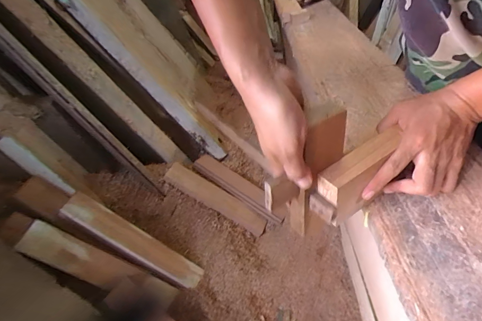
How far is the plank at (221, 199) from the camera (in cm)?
106.7
